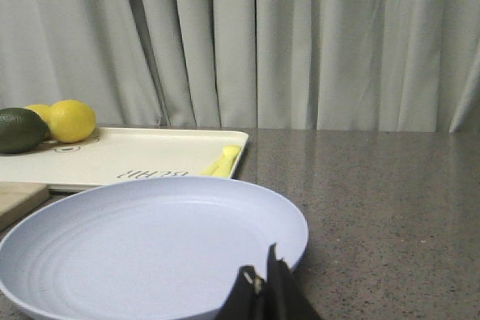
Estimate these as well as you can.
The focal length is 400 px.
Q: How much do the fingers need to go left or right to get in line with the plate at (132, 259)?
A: Left: 10.3 centimeters
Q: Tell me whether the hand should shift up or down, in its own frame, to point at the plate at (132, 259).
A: Down
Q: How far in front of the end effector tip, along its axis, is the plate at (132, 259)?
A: Roughly 17.8 centimeters
